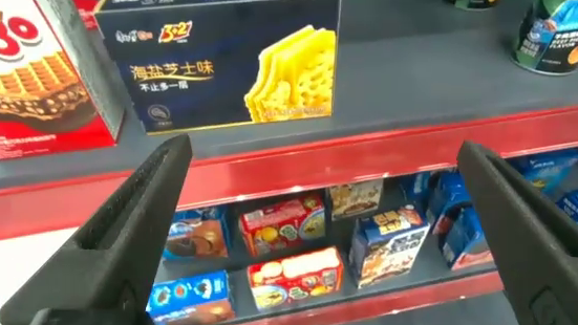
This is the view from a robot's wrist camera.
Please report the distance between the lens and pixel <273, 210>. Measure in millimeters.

604 millimeters

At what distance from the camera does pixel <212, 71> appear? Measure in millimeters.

251 millimeters

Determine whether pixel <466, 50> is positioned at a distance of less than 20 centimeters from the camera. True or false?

False

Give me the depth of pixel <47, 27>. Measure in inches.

8.3 inches

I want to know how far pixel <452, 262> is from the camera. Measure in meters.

0.582 meters

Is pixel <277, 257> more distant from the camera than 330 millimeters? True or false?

True

